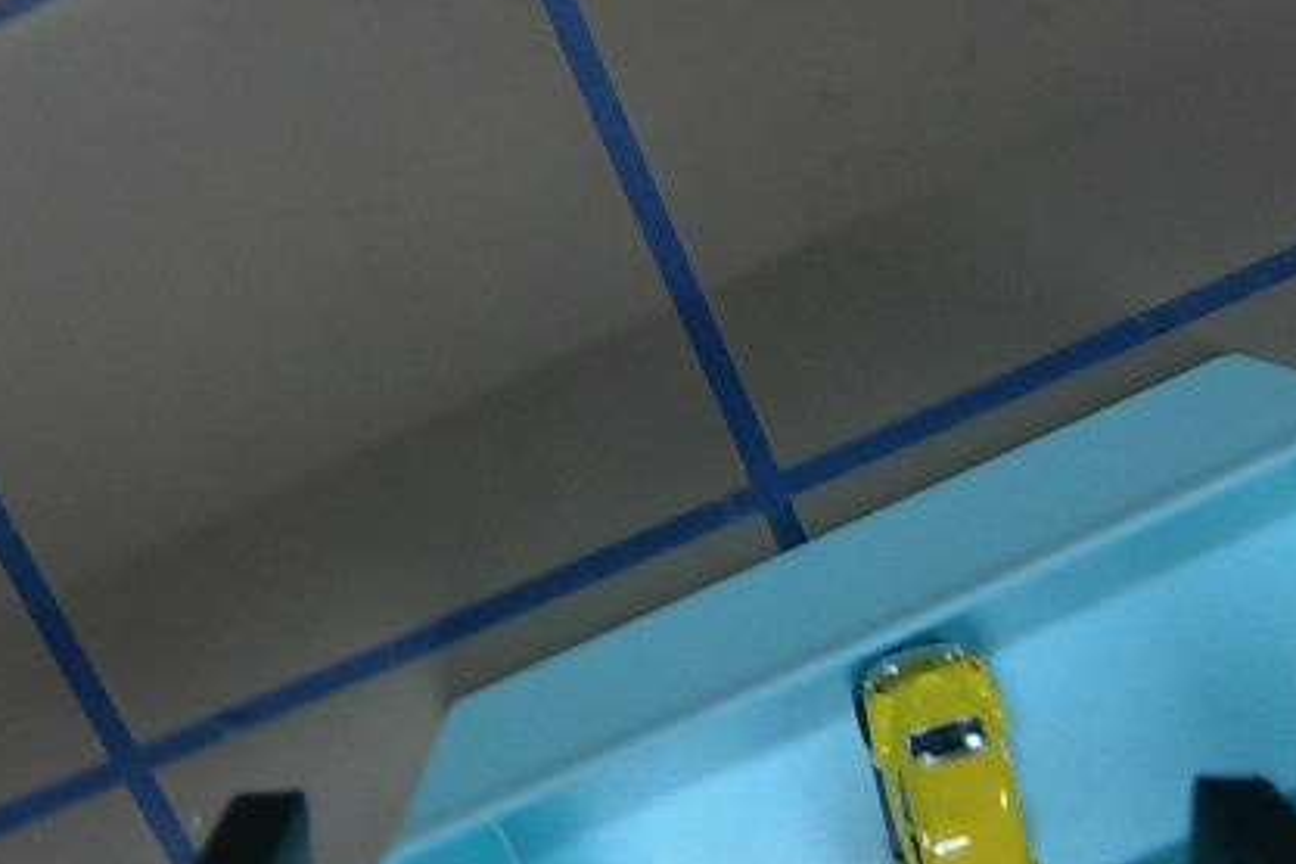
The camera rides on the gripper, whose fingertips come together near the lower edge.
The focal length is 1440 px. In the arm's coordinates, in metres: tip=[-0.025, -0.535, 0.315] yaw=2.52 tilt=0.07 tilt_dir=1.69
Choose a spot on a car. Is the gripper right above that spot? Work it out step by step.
Car: pixel (933, 716)
Spot straight below the gripper: (629, 333)
Gap right in the picture ≈ 0.097 m
Gap up in the picture ≈ -0.125 m
Picture right, in the arm's axes = (cos(yaw), sin(yaw)) = (cos(2.52), sin(2.52)) = (-0.813, 0.582)
Picture up, in the arm's axes = (-sin(yaw), cos(yaw)) = (-0.582, -0.813)
Move = gap right × picture right + gap up × picture up = 0.097 × (-0.813, 0.582) + (-0.125) × (-0.582, -0.813) = (-0.006, 0.158) m
Target = tip + move = (-0.025, -0.535) + (-0.006, 0.158) = (-0.031, -0.377) m
Distance to move = √((-0.006)² + 0.158²) = 0.158 m
Lined up (within 0.02 m)? 0.158 ≥ 0.02, so no
